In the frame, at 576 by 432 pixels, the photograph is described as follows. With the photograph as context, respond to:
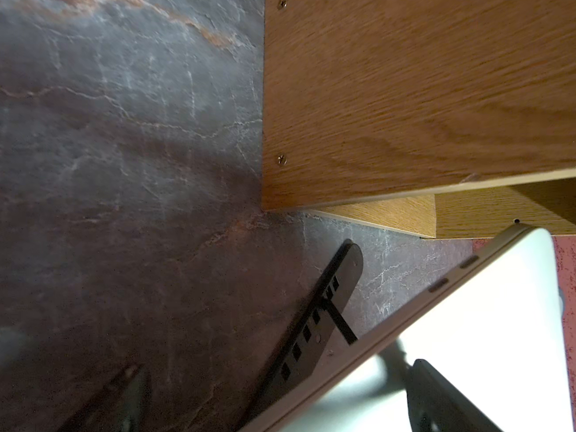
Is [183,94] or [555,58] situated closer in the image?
[555,58]

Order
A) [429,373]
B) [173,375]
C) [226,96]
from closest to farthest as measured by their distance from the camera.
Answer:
1. [429,373]
2. [173,375]
3. [226,96]

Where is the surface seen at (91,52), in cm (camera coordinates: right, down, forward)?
(-7.8, -6.0, 11.2)

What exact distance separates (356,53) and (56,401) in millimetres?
181

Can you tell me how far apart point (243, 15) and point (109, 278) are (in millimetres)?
160

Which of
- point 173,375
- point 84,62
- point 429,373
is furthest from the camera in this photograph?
point 173,375

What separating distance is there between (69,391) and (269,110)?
157mm

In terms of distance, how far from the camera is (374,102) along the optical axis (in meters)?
0.138

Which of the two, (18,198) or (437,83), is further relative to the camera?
(437,83)

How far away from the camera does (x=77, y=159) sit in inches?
4.18

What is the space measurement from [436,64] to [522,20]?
28mm

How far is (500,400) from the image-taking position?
0.132m

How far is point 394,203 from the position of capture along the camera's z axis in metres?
0.298

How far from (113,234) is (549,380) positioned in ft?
0.695

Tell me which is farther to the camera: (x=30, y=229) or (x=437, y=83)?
(x=437, y=83)

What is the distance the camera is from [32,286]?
0.094 metres

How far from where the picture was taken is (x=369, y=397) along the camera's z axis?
0.310ft

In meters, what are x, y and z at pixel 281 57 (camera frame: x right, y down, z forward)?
(-0.004, -0.092, 0.181)

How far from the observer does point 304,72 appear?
0.550 feet

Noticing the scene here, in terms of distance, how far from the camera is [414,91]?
0.417 ft

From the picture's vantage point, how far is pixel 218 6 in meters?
0.164

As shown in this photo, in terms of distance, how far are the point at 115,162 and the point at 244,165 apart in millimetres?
71

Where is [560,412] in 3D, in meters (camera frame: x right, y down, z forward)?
(0.145, 0.098, 0.167)
